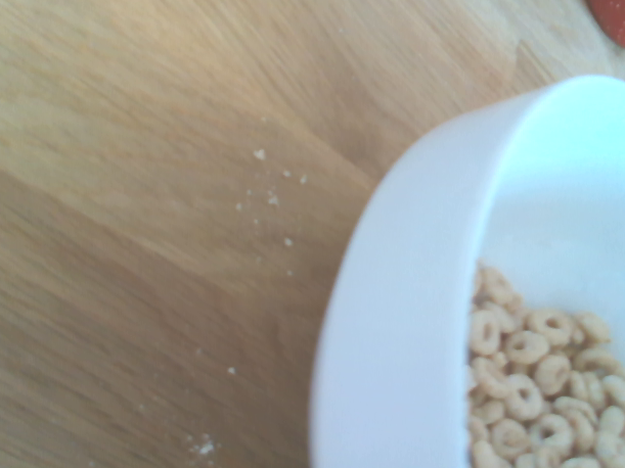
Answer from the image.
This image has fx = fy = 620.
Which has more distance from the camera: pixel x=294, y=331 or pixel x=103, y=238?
pixel x=294, y=331
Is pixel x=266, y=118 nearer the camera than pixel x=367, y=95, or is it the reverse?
pixel x=266, y=118
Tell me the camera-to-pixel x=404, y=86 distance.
approx. 18.7cm
